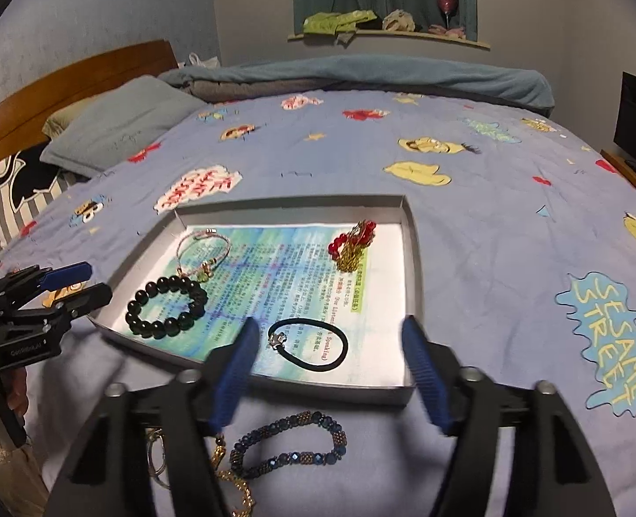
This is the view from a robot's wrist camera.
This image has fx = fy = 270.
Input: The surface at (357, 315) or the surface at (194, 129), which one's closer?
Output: The surface at (357, 315)
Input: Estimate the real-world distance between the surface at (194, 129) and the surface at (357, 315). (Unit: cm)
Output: ~81.6 cm
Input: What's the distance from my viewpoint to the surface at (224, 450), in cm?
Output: ~13.3 cm
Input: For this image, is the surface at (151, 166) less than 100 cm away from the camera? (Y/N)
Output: Y
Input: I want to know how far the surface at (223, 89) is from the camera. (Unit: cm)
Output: ~100.4 cm
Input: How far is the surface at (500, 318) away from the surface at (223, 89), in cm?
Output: ~129.6 cm
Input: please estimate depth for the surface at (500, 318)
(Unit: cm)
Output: ~17.3 cm
